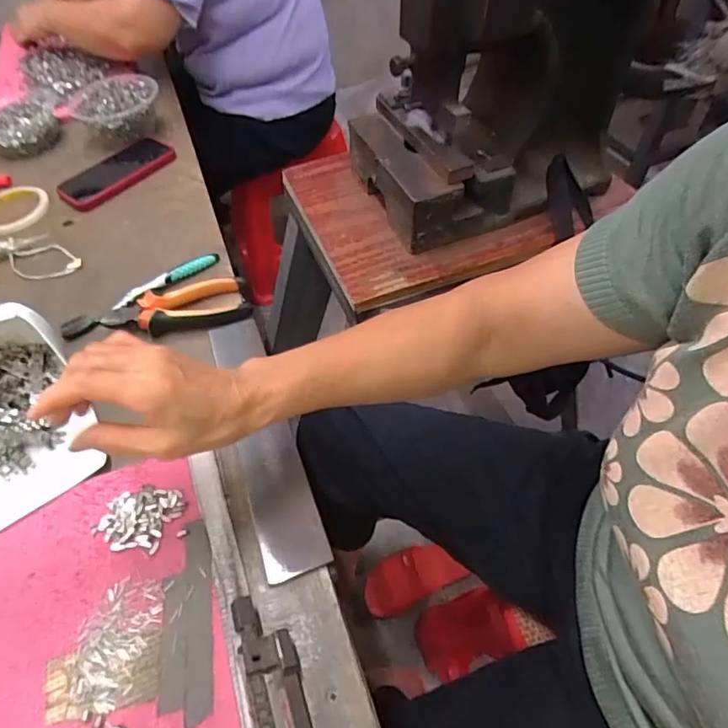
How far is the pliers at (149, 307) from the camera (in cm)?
54.6
